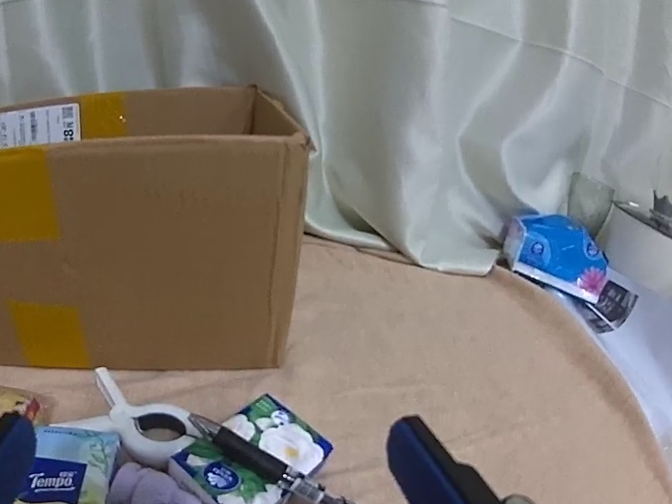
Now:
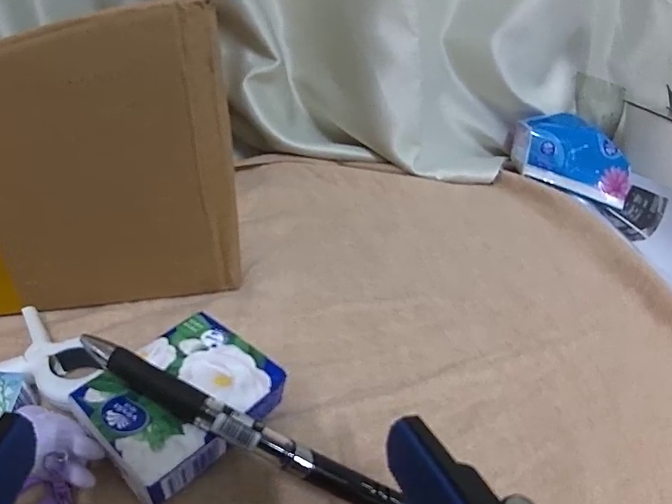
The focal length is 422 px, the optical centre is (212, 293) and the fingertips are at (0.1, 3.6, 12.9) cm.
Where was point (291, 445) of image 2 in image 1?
[342, 501]
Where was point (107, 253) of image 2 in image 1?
[180, 331]
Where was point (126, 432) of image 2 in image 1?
[225, 490]
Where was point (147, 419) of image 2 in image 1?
[239, 480]
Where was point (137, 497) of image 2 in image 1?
out of view
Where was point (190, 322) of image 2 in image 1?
[261, 402]
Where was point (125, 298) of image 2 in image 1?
[185, 366]
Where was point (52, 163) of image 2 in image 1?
[149, 255]
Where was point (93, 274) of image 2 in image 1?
[163, 346]
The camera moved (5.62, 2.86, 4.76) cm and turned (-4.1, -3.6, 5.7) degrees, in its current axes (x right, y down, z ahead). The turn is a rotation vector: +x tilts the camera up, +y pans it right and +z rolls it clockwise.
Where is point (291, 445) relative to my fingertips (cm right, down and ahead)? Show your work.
Match in image 1: (342, 501)
Lens distortion: too large to triangulate
Depth: about 13.4 cm
Right of the camera: about 2.7 cm
Down from the camera: about 5.1 cm
Offset = (right, down, depth) - fingertips = (2.7, 5.1, 13.4) - (0.1, 3.6, 12.9) = (2.6, 1.5, 0.5) cm
If I closed now, would that point be between the fingertips? maybe
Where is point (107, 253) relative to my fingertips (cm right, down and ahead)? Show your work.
Match in image 1: (180, 331)
Lens distortion: small
Corrected for the turn = (180, 331) rotated by (4.1, 3.6, -5.7) degrees = (209, 302)
Parallax in x = 209 - 107 = 102 px
Pixels from centre = 209 - 212 = -3 px
Depth = (focal length * move right - pixels from centre * move ahead) / parallax = (422 * 5.62 - (-3) * 4.76) / 102 = (2371.64 - (-14.28)) / 102 = 2385.92 / 102 = 23.4 cm
Right of the camera: about -6.0 cm
Down from the camera: about -2.3 cm
Offset = (right, down, depth) - fingertips = (-6.0, -2.3, 23.4) - (0.1, 3.6, 12.9) = (-6.1, -5.9, 10.5) cm
If I closed now, would that point be between the fingertips? no
